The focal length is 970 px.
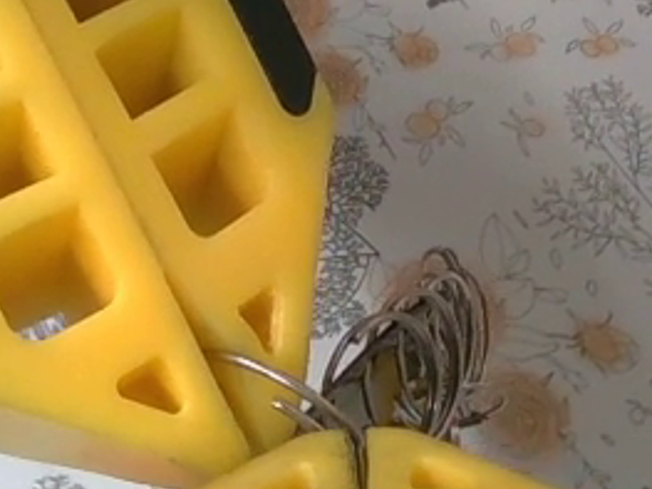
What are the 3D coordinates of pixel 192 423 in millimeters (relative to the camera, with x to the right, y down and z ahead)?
(-13, 17, 95)

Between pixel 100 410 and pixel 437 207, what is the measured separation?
0.268m

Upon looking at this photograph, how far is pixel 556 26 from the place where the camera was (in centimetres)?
40.0

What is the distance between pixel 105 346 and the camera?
9.1 centimetres

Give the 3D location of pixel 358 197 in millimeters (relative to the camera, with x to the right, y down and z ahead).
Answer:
(12, -17, 351)

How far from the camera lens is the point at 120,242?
9.2 centimetres

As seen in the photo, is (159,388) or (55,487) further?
(55,487)

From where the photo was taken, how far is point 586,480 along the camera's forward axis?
303mm

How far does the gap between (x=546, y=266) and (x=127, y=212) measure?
26.6cm

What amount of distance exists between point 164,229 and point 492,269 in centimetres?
25.5

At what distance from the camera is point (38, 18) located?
90mm

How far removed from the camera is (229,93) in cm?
9.8

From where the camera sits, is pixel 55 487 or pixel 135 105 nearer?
pixel 135 105

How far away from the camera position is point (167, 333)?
94 millimetres

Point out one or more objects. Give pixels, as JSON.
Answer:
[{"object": "keyring", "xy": [415, 336]}]

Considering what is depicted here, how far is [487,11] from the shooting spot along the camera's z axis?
40.2 cm

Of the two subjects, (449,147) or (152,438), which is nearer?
(152,438)

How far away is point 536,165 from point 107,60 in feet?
0.940
